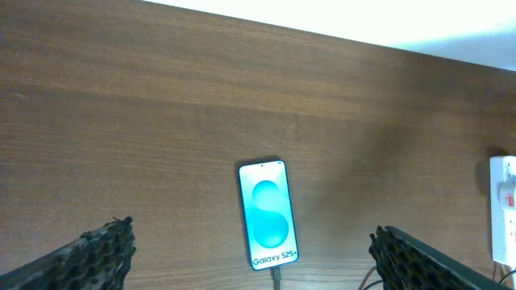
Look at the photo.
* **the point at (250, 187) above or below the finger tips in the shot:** above
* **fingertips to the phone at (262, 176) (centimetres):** 30.2
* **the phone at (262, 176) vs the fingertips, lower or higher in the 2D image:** higher
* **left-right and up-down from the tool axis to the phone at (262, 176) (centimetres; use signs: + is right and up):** (0.6, -14.5)
